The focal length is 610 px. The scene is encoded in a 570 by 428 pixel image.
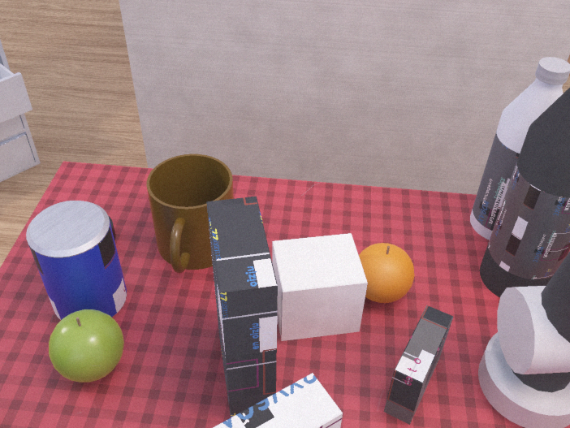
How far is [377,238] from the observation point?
71.3 cm

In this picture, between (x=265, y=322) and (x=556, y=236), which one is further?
(x=556, y=236)

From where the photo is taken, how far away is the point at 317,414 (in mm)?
368

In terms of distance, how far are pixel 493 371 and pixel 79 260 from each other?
0.382 m

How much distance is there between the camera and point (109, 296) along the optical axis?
1.967 ft

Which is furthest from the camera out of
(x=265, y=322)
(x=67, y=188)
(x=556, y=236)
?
(x=67, y=188)

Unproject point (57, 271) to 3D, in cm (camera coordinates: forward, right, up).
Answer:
(55.4, -20.5, -5.2)

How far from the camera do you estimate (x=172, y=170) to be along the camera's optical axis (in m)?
0.678

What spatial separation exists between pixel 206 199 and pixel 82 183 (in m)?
0.175

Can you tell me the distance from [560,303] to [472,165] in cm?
71.3

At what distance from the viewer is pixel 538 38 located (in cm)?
96.0

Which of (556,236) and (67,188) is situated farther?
(67,188)

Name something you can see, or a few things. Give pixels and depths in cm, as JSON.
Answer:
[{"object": "mug", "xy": [192, 222], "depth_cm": 62.5}, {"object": "can", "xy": [77, 258], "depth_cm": 54.6}, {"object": "box", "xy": [318, 286], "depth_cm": 55.9}, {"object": "bottle", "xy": [556, 175], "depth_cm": 53.2}]

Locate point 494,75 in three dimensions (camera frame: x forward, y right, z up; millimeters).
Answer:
(1012, 346, 228)

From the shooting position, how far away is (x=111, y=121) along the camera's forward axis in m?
2.326

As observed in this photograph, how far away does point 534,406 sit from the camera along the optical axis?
1.709 ft

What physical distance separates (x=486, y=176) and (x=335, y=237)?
20.1 cm

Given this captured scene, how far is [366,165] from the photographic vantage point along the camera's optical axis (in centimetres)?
116.5
